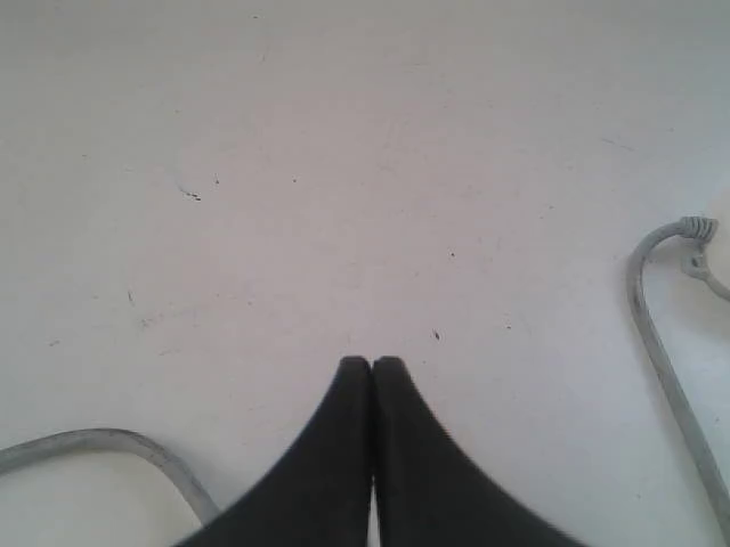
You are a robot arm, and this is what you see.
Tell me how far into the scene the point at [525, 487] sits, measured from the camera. 210 mm
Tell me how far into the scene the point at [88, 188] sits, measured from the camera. 286 mm
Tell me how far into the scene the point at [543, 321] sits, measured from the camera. 263 mm
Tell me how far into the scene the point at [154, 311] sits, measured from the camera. 242 mm
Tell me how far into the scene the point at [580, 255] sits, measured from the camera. 294 mm
